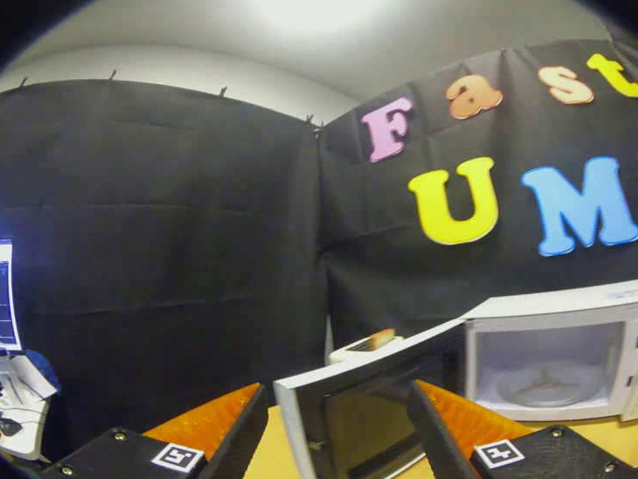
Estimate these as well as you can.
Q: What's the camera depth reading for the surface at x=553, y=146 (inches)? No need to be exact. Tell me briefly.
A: 24in from the camera.
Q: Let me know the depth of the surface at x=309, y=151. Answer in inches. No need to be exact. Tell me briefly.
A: 54in.
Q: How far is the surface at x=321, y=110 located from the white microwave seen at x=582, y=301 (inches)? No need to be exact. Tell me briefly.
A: Close to 86in.
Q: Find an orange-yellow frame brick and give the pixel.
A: I can't tell, because I don't see any orange-yellow frame brick.
